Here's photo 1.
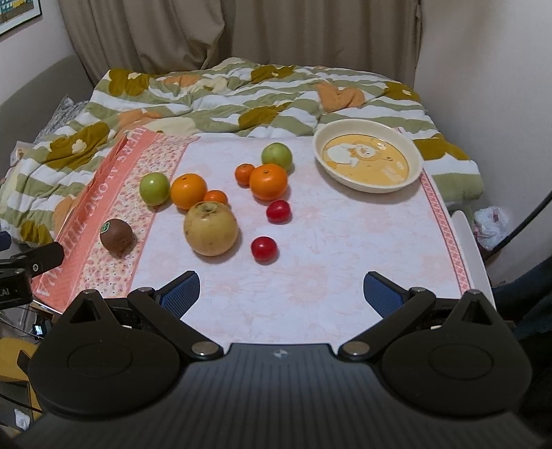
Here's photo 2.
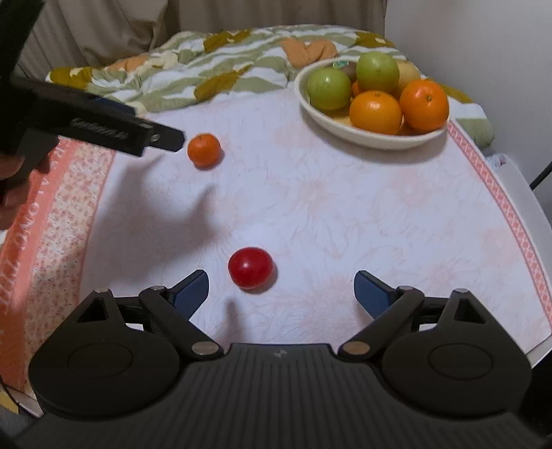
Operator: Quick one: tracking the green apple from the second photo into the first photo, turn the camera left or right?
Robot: left
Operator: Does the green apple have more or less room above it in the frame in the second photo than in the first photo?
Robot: less
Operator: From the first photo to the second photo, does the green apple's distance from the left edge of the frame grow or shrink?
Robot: grow
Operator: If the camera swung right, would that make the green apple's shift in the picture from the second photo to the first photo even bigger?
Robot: yes
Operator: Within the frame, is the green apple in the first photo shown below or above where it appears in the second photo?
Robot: below
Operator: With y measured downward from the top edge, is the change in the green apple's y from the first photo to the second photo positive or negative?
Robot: negative
